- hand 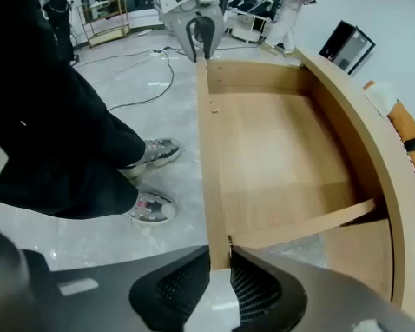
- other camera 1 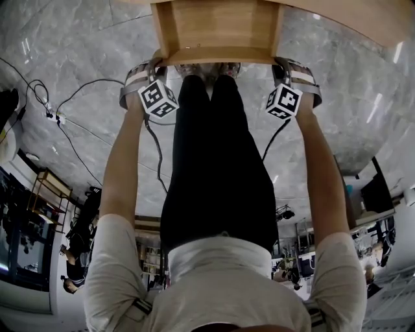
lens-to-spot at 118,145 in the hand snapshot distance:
0.368 metres
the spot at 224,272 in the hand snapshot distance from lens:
0.371 metres
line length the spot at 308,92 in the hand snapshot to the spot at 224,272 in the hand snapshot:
0.615 metres
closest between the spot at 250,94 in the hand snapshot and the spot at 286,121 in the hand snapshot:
the spot at 286,121 in the hand snapshot
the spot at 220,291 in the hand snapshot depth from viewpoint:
0.336 metres
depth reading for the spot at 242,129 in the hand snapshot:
0.226 metres
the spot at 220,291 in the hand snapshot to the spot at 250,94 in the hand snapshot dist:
0.606 metres
